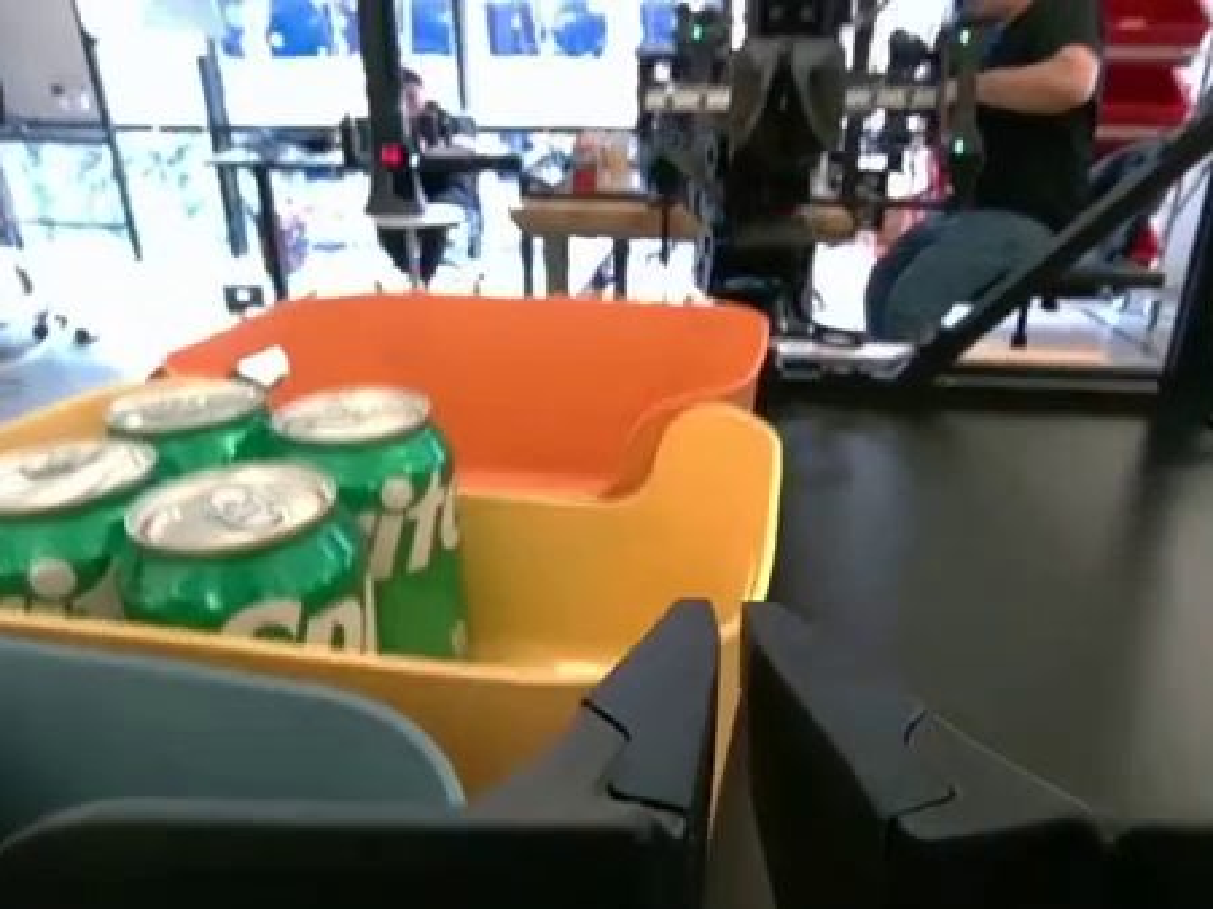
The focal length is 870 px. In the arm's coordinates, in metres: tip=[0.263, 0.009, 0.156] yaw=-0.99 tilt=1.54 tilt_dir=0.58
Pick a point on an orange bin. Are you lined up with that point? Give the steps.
Orange bin: pixel (560, 377)
Spot straight below the gripper: below the picture
Error right in the picture ≈ -0.065 m
Error up in the picture ≈ 0.430 m
Picture right, in the arm's axes = (cos(yaw), sin(yaw)) = (cos(-0.99), sin(-0.99)) = (0.549, -0.836)
Picture up, in the arm's axes = (-sin(yaw), cos(yaw)) = (0.836, 0.549)
Move = error right * picture right + error up * picture up = -0.065 * (0.549, -0.836) + 0.430 * (0.836, 0.549) = (0.324, 0.290) m
Goal = tip + move = (0.263, 0.009) + (0.324, 0.290) = (0.587, 0.299) m
Length of the move = sqrt(0.324^2 + 0.290^2) = 0.435 m
Lined up (within 0.02 m)? 0.435 >= 0.02, so no
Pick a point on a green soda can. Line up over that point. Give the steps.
Green soda can: pixel (200, 418)
Spot straight below the gripper: below the picture
Error right in the picture ≈ -0.166 m
Error up in the picture ≈ 0.194 m
Picture right, in the arm's axes = (cos(yaw), sin(yaw)) = (cos(-0.99), sin(-0.99)) = (0.549, -0.836)
Picture up, in the arm's axes = (-sin(yaw), cos(yaw)) = (0.836, 0.549)
Move = error right * picture right + error up * picture up = -0.166 * (0.549, -0.836) + 0.194 * (0.836, 0.549) = (0.071, 0.245) m
Goal = tip + move = (0.263, 0.009) + (0.071, 0.245) = (0.334, 0.254) m
Length of the move = sqrt(0.071^2 + 0.245^2) = 0.255 m
Lined up to begin with (within 0.02 m)? 0.255 >= 0.02, so no
